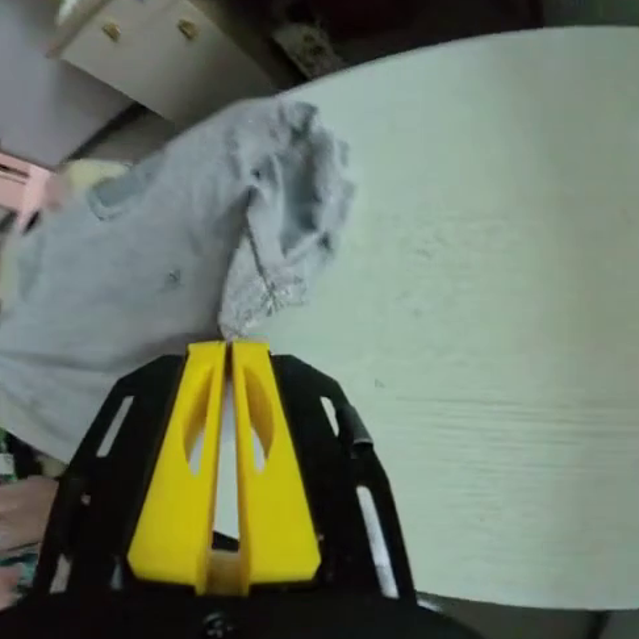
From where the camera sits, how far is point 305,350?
0.910ft

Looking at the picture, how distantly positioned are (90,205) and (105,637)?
522 mm

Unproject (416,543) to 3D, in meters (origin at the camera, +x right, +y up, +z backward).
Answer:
(0.072, -0.147, -0.225)

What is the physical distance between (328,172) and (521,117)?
14.5 centimetres

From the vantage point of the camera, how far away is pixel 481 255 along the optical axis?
0.768ft

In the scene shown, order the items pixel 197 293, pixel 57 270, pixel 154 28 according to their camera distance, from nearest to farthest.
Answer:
pixel 197 293 → pixel 57 270 → pixel 154 28

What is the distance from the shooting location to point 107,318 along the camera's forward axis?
1.268 feet

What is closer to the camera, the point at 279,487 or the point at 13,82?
the point at 279,487

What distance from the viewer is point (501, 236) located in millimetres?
230

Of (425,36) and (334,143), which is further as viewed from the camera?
(425,36)

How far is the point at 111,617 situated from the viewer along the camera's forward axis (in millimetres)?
37

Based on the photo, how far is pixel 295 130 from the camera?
0.935 ft

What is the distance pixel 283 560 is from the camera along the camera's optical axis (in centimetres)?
5.8

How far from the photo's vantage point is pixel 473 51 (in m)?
0.242

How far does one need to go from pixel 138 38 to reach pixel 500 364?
3.327 ft

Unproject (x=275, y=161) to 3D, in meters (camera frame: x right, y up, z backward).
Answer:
(-0.030, 0.124, -0.280)

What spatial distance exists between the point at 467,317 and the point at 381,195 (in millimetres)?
103

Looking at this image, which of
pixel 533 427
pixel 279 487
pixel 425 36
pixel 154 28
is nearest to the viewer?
pixel 279 487

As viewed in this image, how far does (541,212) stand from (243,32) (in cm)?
97.5

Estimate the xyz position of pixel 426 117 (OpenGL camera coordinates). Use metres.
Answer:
(0.085, 0.147, -0.255)

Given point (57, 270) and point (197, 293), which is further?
point (57, 270)

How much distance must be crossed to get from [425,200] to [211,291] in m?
0.191

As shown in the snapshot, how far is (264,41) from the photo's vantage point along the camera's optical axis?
915mm
